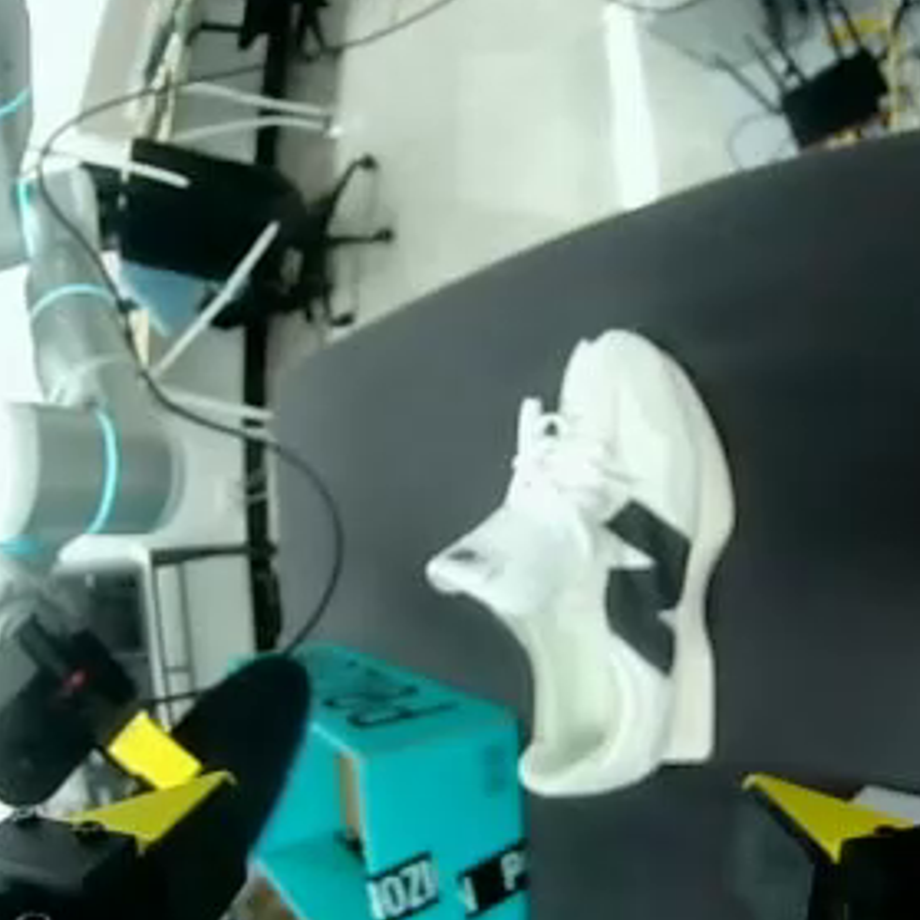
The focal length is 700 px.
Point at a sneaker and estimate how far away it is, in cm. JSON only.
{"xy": [608, 555], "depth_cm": 39.6}
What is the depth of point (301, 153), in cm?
292.5
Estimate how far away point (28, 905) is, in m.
0.064
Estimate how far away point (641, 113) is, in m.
1.346
